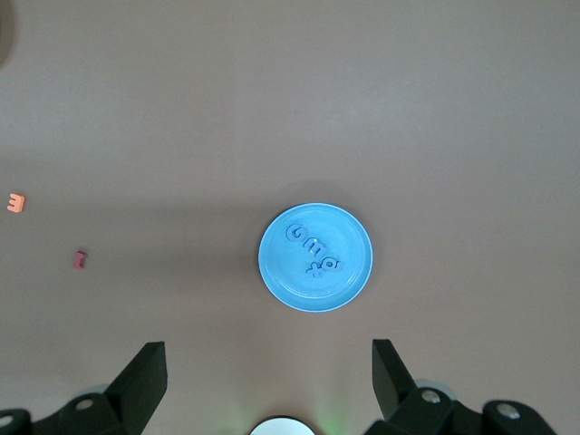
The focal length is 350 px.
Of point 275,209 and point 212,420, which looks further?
point 212,420

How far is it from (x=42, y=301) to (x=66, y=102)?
37.4 cm

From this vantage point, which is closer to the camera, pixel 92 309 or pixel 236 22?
pixel 236 22

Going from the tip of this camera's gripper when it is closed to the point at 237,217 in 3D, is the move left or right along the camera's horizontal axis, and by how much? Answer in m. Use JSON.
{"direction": "left", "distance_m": 0.085}

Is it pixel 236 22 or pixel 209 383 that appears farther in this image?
pixel 209 383

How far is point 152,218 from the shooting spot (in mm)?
626

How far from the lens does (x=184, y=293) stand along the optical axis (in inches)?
25.70

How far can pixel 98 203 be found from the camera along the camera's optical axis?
62.4 cm

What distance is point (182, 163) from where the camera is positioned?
0.61m

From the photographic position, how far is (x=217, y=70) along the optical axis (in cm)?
57.6

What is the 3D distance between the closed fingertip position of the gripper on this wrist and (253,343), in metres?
0.54

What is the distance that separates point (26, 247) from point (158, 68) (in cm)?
41.1

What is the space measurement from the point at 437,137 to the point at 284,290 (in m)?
0.37

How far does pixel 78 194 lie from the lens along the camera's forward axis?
62.1 cm

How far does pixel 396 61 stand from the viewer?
1.860 ft

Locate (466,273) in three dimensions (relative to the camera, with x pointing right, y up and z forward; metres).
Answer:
(0.316, -0.098, 0.632)

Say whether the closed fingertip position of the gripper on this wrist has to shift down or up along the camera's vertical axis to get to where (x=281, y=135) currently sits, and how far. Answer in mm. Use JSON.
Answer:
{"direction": "up", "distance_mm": 201}

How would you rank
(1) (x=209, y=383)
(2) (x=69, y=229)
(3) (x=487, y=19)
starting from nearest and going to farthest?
(3) (x=487, y=19) → (2) (x=69, y=229) → (1) (x=209, y=383)

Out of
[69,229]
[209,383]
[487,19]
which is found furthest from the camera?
[209,383]

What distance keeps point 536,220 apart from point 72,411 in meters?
0.71

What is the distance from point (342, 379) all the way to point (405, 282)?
22.9 cm

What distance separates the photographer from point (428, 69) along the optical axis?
568 millimetres

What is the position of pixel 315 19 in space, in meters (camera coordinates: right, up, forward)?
(0.038, 0.320, 0.558)

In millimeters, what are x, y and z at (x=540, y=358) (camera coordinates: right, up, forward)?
(473, -266, 661)

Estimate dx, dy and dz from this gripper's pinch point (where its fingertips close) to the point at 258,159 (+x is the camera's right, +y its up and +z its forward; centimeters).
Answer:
(-4.6, 16.1, 43.9)

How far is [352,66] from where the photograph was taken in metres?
0.57

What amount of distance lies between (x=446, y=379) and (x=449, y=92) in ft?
1.74
